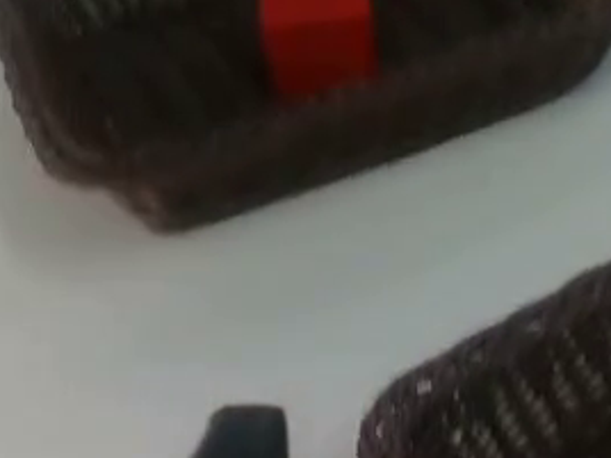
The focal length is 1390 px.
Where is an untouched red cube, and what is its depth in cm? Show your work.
Pixel: (318, 21)
Edges: (260, 27), (372, 16)
Apparent size = √((372 − 260)² + (27 − 16)²) = 113 px
Actual size ≈ 4.9 cm
Depth = focal length × actual size / apparent size = 1390 × 4.9 / 113 = 60.3 cm
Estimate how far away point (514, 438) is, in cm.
48.6
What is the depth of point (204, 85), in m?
0.67
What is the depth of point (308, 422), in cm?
53.7
